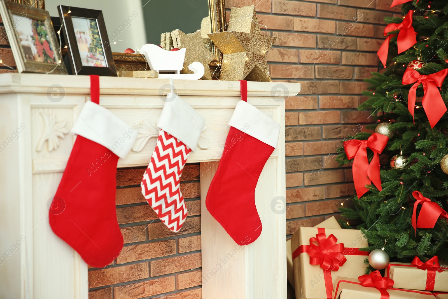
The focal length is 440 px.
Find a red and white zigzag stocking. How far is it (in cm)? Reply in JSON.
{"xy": [172, 161], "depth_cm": 129.6}
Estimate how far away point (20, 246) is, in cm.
114.7
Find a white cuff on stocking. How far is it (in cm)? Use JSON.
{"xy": [105, 129], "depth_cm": 120.0}
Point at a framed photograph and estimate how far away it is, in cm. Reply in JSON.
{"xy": [86, 41], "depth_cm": 128.7}
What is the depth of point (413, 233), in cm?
167.1
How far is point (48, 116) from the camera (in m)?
1.17
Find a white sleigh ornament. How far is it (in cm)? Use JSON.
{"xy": [170, 62], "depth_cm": 143.1}
